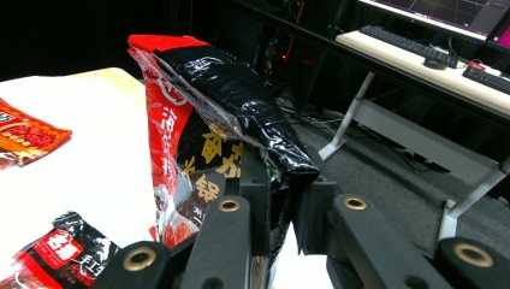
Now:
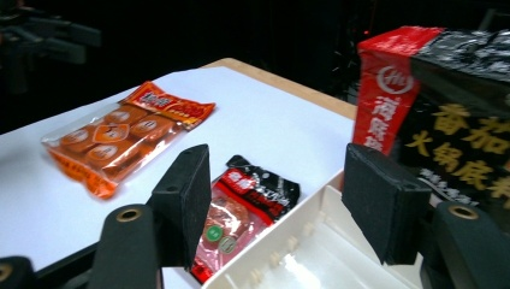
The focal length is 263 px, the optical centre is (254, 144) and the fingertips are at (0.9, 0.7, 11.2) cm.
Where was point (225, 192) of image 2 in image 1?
[31, 267]
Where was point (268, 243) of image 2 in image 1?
out of view
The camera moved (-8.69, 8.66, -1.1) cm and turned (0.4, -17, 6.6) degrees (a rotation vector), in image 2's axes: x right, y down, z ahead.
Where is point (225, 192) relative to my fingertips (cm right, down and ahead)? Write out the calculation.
In image 1: (31, 267)
Lens distortion: small
Corrected for the turn = (31, 267) rotated by (-0.4, 17, -6.6) degrees = (152, 266)
Disparity in y = 266 - 192 = 74 px
Pixels from centre = 266 - 144 = 122 px
Depth = (focal length * move down - pixels from centre * move ahead) / disparity = (263 * 8.66 - 122 * (-1.1)) / 74 = (2277.58 - (-134.2)) / 74 = 2411.78 / 74 = 32.6 cm
Right of the camera = (x - centre x) * depth / focal length = (225 - 254) * 32.6 / 263 = -3.6 cm
Down from the camera = (y - centre y) * depth / focal length = (192 - 144) * 32.6 / 263 = 5.9 cm
Offset = (right, down, depth) - fingertips = (-3.6, 5.9, 32.6) - (0.9, 0.7, 11.2) = (-4.5, 5.2, 21.4) cm
Between the fingers? no
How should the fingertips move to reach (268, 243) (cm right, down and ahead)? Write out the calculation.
In image 1: out of view, so can't triangulate
Estimated depth: about 24.2 cm
Right of the camera = (x - centre x) * depth / focal length = (268 - 254) * 24.2 / 263 = 1.3 cm
Down from the camera = (y - centre y) * depth / focal length = (243 - 144) * 24.2 / 263 = 9.1 cm
Offset = (right, down, depth) - fingertips = (1.3, 9.1, 24.2) - (0.9, 0.7, 11.2) = (0.4, 8.4, 13.0) cm
Between the fingers? no
